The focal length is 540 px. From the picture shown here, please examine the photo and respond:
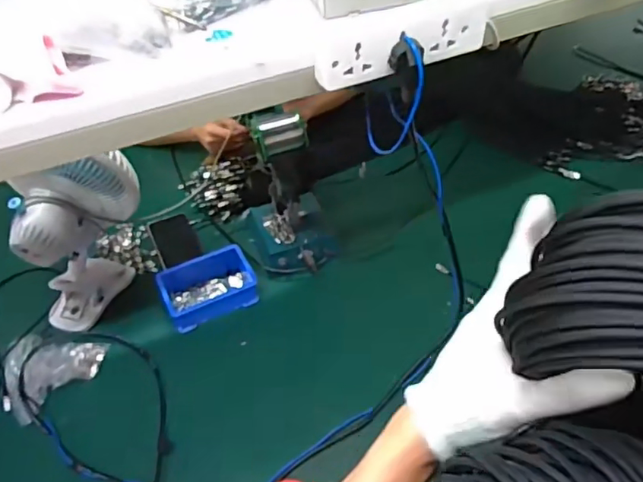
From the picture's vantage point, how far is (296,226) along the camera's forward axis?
3.068 ft

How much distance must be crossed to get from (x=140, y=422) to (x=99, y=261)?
34.0 centimetres

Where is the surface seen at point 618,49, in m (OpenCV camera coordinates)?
(0.738, -0.482, 1.408)

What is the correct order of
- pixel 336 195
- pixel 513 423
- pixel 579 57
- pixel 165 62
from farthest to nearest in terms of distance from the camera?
pixel 579 57 > pixel 336 195 > pixel 165 62 > pixel 513 423

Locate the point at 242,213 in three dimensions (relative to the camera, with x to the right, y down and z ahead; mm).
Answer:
(-154, -54, 1035)

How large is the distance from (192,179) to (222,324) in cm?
35.0

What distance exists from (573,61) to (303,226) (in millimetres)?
840

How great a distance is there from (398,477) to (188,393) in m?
0.541

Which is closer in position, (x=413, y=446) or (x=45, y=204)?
(x=413, y=446)

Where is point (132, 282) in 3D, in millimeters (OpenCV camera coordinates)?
(-326, 71, 910)

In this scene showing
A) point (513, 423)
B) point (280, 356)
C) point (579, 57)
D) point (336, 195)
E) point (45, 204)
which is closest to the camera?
point (513, 423)

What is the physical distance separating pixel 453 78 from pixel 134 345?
80.7 cm

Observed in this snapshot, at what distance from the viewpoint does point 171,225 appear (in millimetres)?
1014

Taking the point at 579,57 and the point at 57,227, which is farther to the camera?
the point at 579,57

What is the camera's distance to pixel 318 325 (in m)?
0.961

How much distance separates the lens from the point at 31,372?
0.788m

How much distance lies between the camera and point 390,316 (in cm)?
98.7

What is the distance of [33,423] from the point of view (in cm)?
76.8

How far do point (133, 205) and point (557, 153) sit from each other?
826mm

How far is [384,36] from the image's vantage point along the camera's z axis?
1.599 ft

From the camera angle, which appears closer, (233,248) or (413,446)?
(413,446)

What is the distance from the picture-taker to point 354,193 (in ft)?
3.320

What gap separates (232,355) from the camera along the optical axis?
882 millimetres
